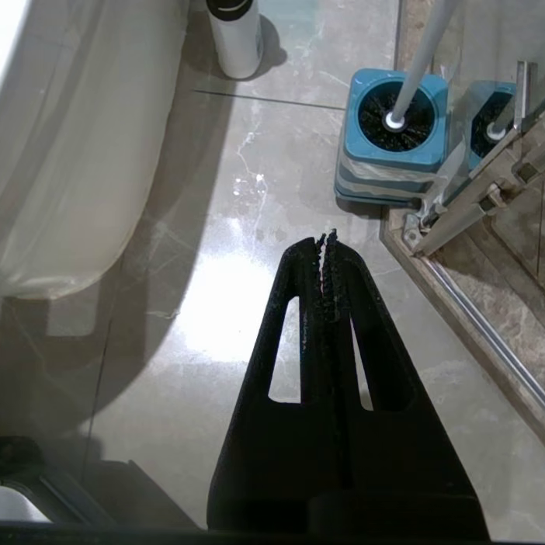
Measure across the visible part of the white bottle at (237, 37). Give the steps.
Actual size ≈ 6.0 cm
Opposite edges: (214, 40), (261, 36)
Size in pixels = sqrt((261 - 214)^2 + (40 - 36)^2) = 47 px
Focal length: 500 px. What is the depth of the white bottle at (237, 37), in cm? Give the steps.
Distance from the camera = focal length * actual size / size in pixels = 500 * 6.0 / 47 = 63.8 cm
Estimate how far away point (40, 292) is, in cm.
62.5
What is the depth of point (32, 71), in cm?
29.9
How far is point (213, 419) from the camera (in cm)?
63.2
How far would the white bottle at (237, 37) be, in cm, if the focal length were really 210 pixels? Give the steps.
Distance from the camera = focal length * actual size / size in pixels = 210 * 6.0 / 47 = 26.8 cm
